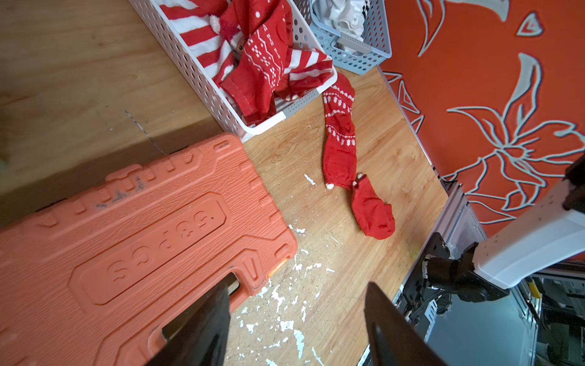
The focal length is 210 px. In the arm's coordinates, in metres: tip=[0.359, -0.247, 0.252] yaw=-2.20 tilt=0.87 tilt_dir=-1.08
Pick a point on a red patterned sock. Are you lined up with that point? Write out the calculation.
Red patterned sock: pixel (340, 160)
Going straight down, the gripper lands at: (228, 261)
Offset right in the picture ≈ 0.216 m
Offset up in the picture ≈ 0.171 m
Picture right, in the arm's axes = (cos(yaw), sin(yaw)) = (cos(-2.20), sin(-2.20)) = (-0.589, -0.808)
Picture up, in the arm's axes = (-sin(yaw), cos(yaw)) = (0.808, -0.589)
Move = offset right × picture right + offset up × picture up = 0.216 × (-0.589, -0.808) + 0.171 × (0.808, -0.589) = (0.011, -0.275) m
Goal = tip + move = (0.359, -0.247) + (0.011, -0.275) = (0.370, -0.522) m
Length of the move = √(0.011² + (-0.275)²) = 0.275 m
Lined up (within 0.02 m)? 0.275 ≥ 0.02, so no
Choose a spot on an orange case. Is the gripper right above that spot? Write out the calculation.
Orange case: pixel (108, 262)
Going straight down, the gripper lands at: (228, 261)
Offset right in the picture ≈ -0.112 m
Offset up in the picture ≈ 0.004 m
Picture right, in the arm's axes = (cos(yaw), sin(yaw)) = (cos(-2.20), sin(-2.20)) = (-0.589, -0.808)
Picture up, in the arm's axes = (-sin(yaw), cos(yaw)) = (0.808, -0.589)
Move = offset right × picture right + offset up × picture up = -0.112 × (-0.589, -0.808) + 0.004 × (0.808, -0.589) = (0.069, 0.088) m
Goal = tip + move = (0.359, -0.247) + (0.069, 0.088) = (0.428, -0.159) m
Length of the move = √(0.069² + 0.088²) = 0.112 m
Lined up (within 0.02 m)? 0.112 ≥ 0.02, so no
